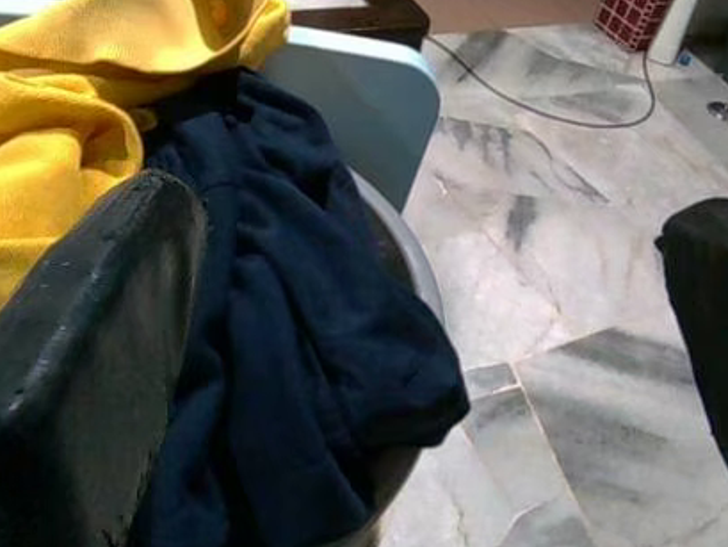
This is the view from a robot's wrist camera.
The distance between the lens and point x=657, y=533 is 95 cm.
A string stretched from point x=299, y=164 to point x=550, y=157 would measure 118 cm.
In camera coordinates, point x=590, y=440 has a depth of 103 cm.
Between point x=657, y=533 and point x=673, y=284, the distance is 98 cm.
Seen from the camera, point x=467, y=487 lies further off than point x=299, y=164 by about 63 cm.
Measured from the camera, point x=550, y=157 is 142 cm away.
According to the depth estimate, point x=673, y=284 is 10 cm from the camera.
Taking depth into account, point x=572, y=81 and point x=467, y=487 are 104 cm apart.
